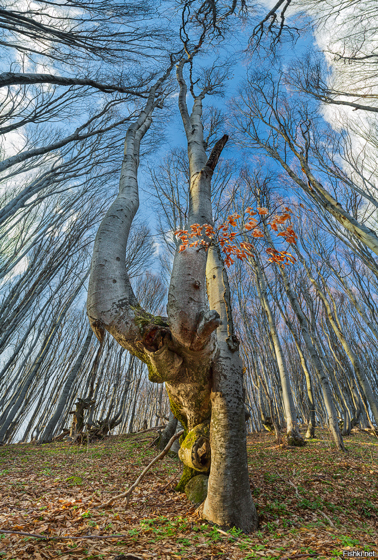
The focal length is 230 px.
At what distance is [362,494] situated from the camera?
3.15 m

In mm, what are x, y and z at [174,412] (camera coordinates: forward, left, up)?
(2699, 171, -1571)

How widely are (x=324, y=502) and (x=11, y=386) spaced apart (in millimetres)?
13770

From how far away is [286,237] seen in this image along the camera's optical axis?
2.37 metres

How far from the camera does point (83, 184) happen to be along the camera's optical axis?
342 inches

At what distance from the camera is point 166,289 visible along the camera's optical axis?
552 inches

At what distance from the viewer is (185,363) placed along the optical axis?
7.29ft

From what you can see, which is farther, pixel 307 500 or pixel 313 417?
pixel 313 417

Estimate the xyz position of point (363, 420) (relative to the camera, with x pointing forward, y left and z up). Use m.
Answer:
(11.18, -8.56, -6.87)

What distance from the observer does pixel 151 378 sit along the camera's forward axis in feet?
7.20

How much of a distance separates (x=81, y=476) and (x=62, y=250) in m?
7.24

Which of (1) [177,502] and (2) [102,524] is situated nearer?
(2) [102,524]

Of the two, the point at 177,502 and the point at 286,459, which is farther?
the point at 286,459

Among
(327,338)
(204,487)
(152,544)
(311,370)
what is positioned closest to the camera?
(152,544)

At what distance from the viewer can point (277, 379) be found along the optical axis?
11.5 meters

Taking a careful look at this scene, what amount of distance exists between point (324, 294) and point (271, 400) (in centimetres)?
439

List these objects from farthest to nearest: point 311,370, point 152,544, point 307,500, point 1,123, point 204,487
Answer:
point 311,370, point 1,123, point 307,500, point 204,487, point 152,544

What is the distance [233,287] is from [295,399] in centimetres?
1076

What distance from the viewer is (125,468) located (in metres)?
4.06

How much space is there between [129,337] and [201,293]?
75cm

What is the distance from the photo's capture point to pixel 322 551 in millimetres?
1599

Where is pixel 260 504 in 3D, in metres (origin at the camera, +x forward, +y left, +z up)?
(2.54, -0.80, -2.50)

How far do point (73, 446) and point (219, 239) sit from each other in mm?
7484
